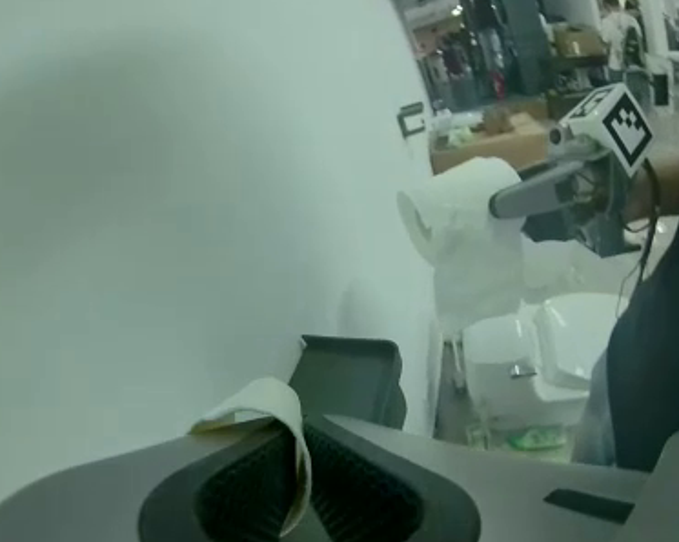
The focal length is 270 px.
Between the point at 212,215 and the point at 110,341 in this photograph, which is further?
the point at 212,215

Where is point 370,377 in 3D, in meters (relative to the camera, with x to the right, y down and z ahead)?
(0.028, 0.089, 0.223)

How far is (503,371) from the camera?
671mm

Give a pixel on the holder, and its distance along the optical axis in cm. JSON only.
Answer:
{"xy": [352, 379], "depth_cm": 22.8}

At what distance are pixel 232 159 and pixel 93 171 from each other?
11.8 cm

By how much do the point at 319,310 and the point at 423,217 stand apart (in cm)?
15.4

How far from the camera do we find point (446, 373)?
1.161m

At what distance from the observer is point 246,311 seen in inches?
8.40

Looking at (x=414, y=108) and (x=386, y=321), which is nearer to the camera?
(x=386, y=321)

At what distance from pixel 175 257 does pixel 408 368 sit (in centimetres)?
65.1

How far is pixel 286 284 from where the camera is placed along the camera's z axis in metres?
0.267

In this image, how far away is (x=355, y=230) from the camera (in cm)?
45.4

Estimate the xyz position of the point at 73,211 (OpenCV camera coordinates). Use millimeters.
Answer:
(-136, -34, 102)

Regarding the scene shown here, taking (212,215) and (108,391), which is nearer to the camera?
(108,391)

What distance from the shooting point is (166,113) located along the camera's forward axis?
0.157 meters

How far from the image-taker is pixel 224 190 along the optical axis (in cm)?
20.4

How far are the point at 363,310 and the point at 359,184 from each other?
0.747 ft

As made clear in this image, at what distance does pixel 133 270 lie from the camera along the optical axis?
0.132 m
